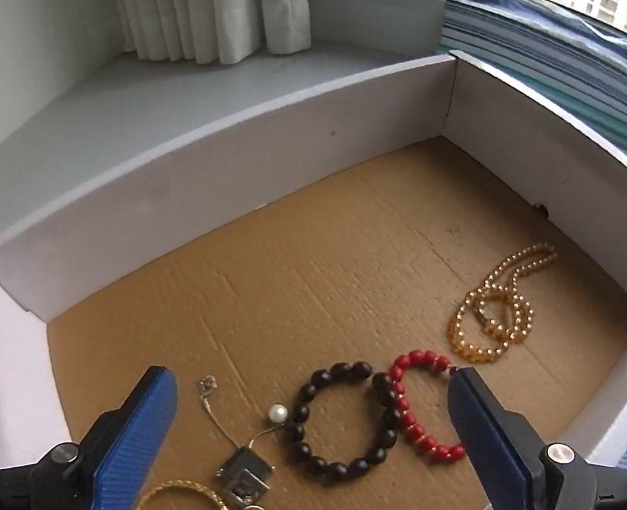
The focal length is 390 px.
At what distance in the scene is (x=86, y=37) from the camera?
1.881ft

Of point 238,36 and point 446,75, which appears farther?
point 238,36

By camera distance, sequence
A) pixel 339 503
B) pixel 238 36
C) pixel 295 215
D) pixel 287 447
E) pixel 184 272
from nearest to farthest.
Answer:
pixel 339 503
pixel 287 447
pixel 184 272
pixel 295 215
pixel 238 36

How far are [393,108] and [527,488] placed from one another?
346 millimetres

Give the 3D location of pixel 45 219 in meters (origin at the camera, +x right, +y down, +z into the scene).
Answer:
(-0.187, -0.026, 0.229)

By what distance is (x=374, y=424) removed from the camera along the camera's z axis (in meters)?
0.225

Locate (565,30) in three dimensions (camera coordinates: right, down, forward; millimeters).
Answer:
(358, -322, 408)

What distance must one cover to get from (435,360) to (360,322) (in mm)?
59

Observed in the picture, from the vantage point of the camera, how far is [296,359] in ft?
0.841

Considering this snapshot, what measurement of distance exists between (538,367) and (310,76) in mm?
466

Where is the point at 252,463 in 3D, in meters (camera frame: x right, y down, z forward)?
(-0.036, 0.123, 0.208)

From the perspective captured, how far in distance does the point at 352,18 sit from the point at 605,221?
482mm

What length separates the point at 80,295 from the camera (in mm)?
288

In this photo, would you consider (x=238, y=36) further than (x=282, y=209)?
Yes

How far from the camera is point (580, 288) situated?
0.279 meters

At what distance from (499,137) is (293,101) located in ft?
0.674

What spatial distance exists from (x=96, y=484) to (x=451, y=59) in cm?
41.1

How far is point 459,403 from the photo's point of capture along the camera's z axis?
10.0 cm

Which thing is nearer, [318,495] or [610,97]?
[318,495]

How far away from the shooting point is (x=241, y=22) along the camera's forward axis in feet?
1.719

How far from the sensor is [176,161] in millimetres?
267

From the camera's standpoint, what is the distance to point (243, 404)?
0.776 ft

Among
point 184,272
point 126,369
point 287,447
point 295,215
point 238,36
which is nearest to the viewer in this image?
point 287,447
